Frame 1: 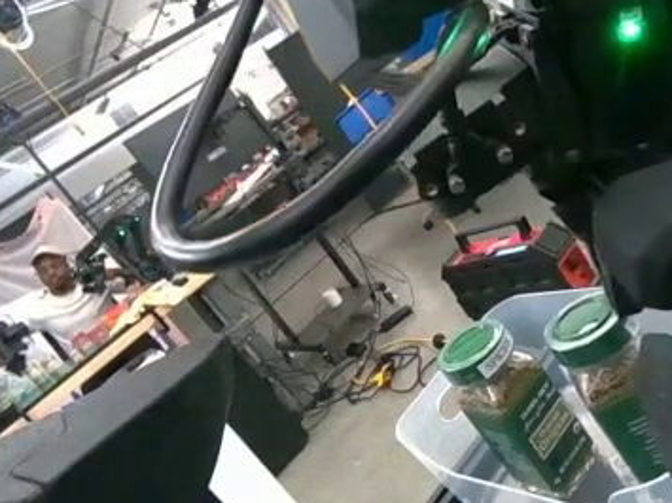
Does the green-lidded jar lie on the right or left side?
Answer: right
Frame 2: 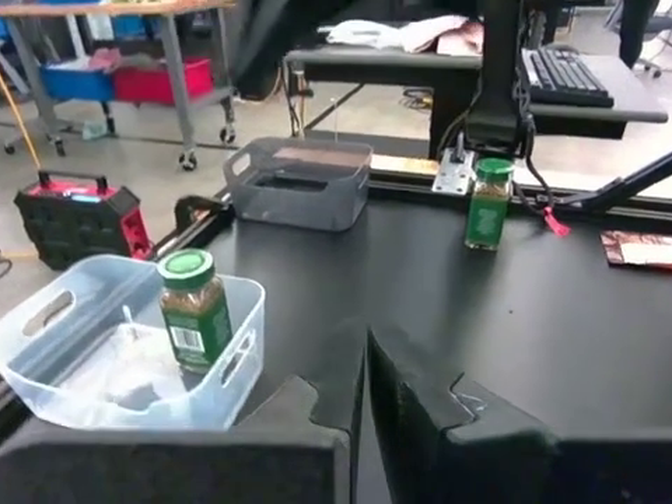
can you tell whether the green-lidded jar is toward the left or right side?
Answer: left
